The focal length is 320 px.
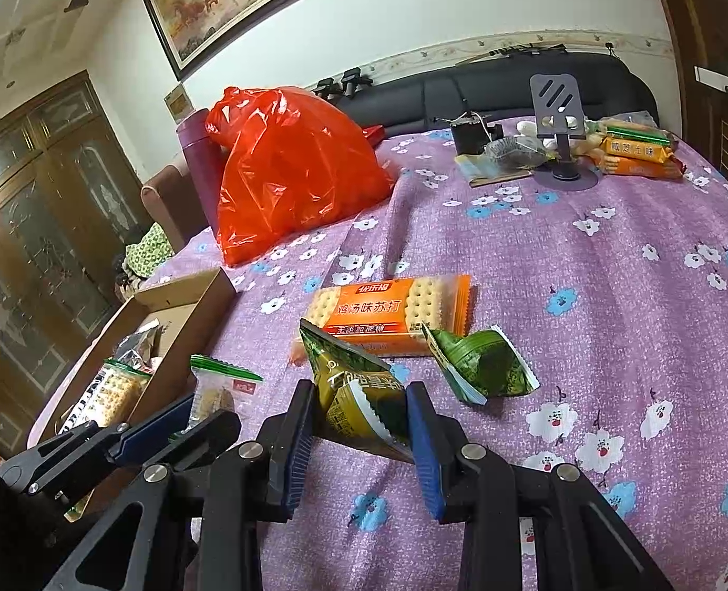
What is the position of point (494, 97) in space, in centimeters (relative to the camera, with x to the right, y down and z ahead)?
(55.9, -84.6, 110.4)

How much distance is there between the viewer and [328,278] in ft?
0.971

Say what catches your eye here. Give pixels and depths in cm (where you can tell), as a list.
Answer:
- orange packet (388, 312): 21.0 cm
- cabinet doors (21, 236)

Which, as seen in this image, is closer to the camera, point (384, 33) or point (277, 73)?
point (384, 33)

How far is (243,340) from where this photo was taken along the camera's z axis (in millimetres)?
278

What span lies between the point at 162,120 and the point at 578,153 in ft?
10.048

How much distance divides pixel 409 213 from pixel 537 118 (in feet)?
0.625

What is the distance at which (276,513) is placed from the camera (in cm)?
6.3

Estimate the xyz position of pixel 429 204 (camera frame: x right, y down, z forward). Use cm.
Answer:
(7.4, -10.3, 35.0)

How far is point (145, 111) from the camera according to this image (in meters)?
2.102

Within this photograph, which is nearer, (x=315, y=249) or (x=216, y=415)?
(x=216, y=415)

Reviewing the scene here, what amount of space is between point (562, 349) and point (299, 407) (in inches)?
5.93

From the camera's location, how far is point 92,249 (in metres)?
2.321

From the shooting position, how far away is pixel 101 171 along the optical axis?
229.2cm

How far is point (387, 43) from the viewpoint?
4.237 ft

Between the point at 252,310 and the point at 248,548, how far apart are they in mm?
278

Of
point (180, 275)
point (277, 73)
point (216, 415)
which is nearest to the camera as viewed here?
point (216, 415)

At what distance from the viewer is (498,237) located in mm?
261
